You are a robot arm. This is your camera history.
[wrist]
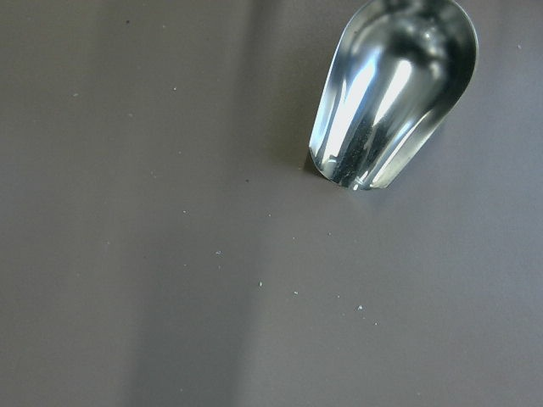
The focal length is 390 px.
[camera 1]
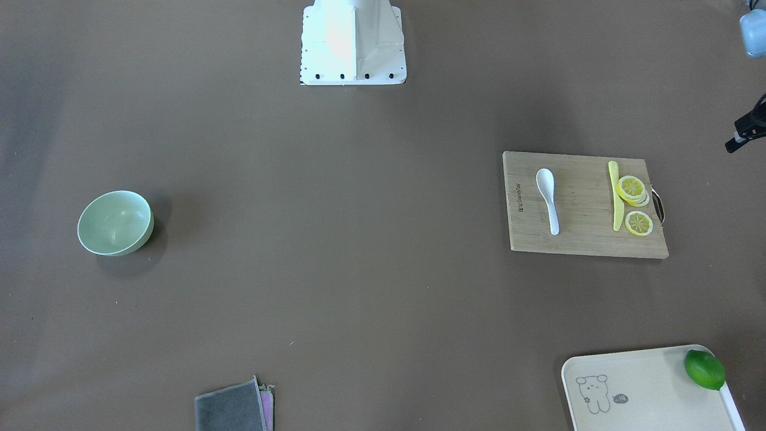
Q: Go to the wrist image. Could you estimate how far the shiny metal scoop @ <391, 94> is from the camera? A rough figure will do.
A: It's 29 cm away.
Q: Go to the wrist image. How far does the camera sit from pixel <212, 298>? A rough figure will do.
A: Approximately 31 cm.
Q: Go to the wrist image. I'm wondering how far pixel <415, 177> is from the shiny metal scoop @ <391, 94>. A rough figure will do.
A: Around 7 cm, point to point.
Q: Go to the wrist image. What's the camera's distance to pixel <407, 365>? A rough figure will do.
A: Roughly 30 cm.
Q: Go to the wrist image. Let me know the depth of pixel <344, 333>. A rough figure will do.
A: It's about 30 cm away.
